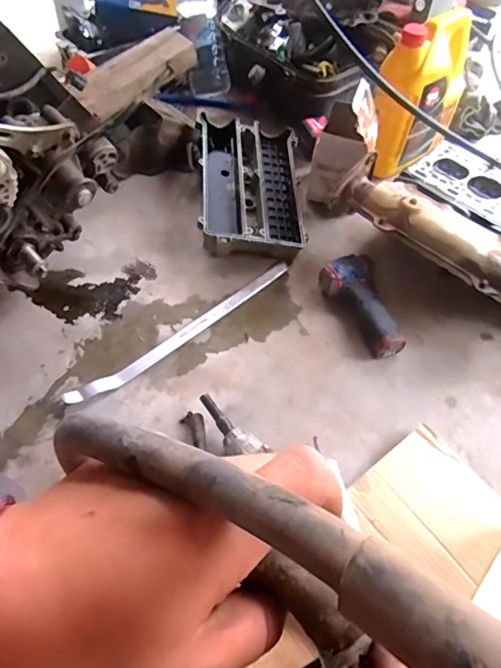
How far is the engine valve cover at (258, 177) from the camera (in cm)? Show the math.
Endpoints: (253, 124), (253, 253)
True size ≈ 27.0 cm
Size in pixels = 253 − 124 = 129 px
Focal length ≈ 480 px
Distance = focal length × true size / size in pixels = 480 × 27.0 / 129 = 100.5 cm
